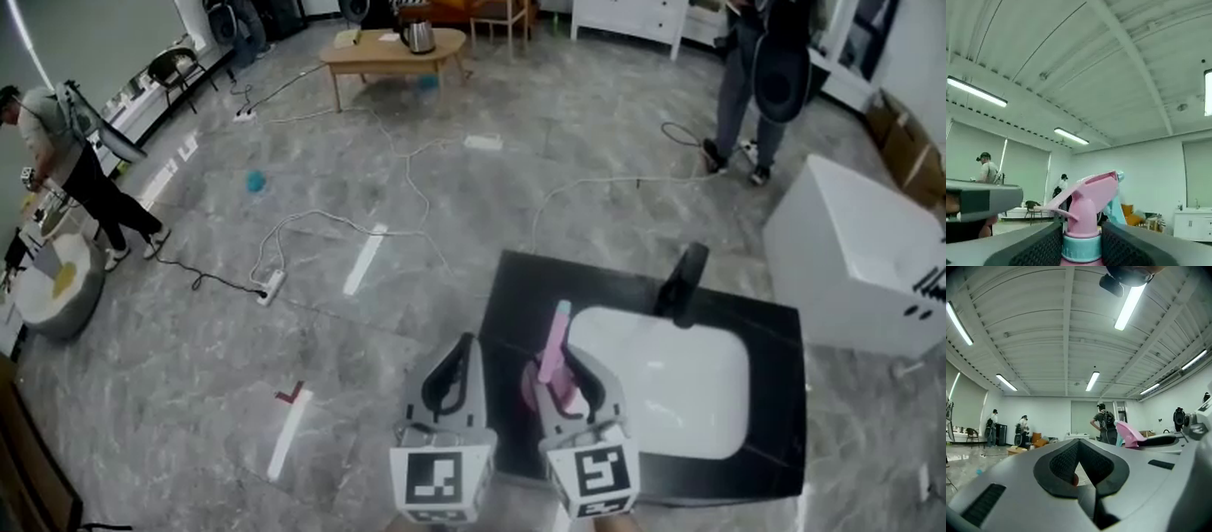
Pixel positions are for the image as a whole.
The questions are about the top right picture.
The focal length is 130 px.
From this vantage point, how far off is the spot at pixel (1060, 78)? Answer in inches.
~88.0 in
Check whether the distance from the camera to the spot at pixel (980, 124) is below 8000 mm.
Yes
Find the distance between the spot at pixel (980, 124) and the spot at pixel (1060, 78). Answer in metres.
~2.805 m
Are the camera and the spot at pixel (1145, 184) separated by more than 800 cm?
No
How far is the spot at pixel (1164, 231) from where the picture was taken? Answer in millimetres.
~2461 mm
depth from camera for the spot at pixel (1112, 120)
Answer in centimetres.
~334.6 cm
